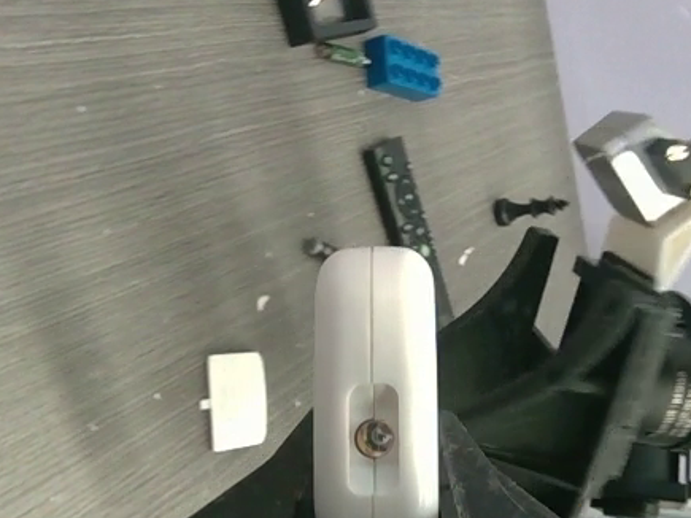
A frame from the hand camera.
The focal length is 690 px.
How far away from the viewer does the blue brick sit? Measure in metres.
About 0.457 m

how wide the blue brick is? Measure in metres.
About 0.037 m

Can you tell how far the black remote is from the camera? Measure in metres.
About 0.453 m

